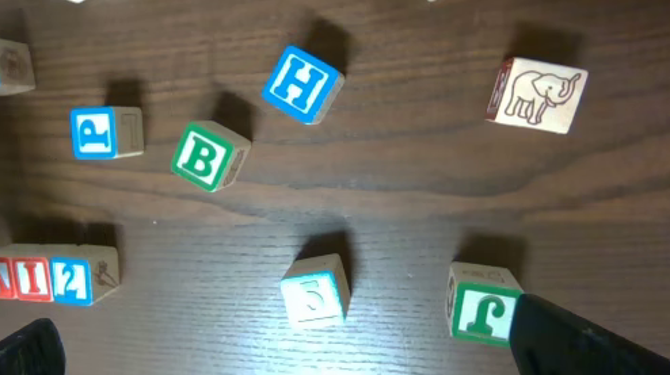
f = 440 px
Before the grasp: does the blue-edged cube at 105,126 fit within a 30 mm grip aperture? True or false? Answer: False
